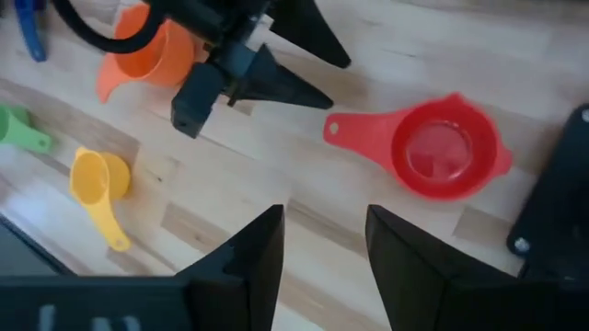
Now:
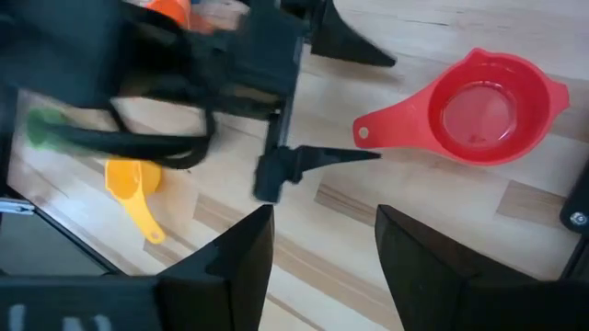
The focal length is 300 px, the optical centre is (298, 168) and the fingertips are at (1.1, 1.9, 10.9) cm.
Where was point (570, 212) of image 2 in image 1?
[515, 238]
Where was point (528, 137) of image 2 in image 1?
[476, 181]
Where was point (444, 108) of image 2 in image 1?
[410, 135]
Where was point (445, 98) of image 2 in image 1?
[412, 127]
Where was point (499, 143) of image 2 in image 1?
[451, 181]
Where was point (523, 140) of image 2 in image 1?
[471, 182]
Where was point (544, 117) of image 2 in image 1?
[490, 166]
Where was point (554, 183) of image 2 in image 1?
[504, 210]
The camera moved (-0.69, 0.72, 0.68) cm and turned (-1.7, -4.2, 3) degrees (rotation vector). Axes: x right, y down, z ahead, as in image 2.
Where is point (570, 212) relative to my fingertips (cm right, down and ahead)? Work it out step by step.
Match in image 1: (515, 238)
Lens distortion: small
Corrected for the turn = (515, 238) rotated by (1.7, 4.2, -3) degrees = (552, 220)
Disparity in x = 552 − 570 = -18 px
Pixels from centre = 552 − 298 = 254 px
Depth = (focal length × move right − pixels from centre × move ahead) / disparity = (300 × (-0.69) − 254 × 0.68) / (-18) = (-207 − 172.72) / (-18) = -379.72 / (-18) = 21.1 cm
Right of the camera ≈ 19.4 cm
Down from the camera ≈ 3.2 cm
From the fingertips = (right, down, depth) − fingertips = (19.4, 3.2, 21.1) − (1.1, 1.9, 10.9) = (18.3, 1.3, 10.2) cm
Between the fingers? no
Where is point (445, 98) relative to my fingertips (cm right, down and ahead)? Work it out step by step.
Match in image 1: (412, 127)
Lens distortion: small, but the point shifts too little to triangulate reliably
Depth by eye ≈ 24.4 cm
Right of the camera = (x − centre x) × depth / focal length = (445 − 298) × 24.4 / 300 = 12.0 cm
Down from the camera = (y − centre y) × depth / focal length = (98 − 168) × 24.4 / 300 = -5.7 cm
From the fingertips = (right, down, depth) − fingertips = (12.0, -5.7, 24.4) − (1.1, 1.9, 10.9) = (10.9, -7.6, 13.5) cm
Between the fingers? no
